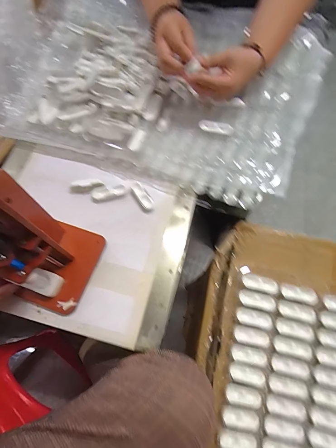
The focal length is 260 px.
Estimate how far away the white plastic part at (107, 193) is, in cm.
49.4
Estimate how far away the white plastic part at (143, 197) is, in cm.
48.7
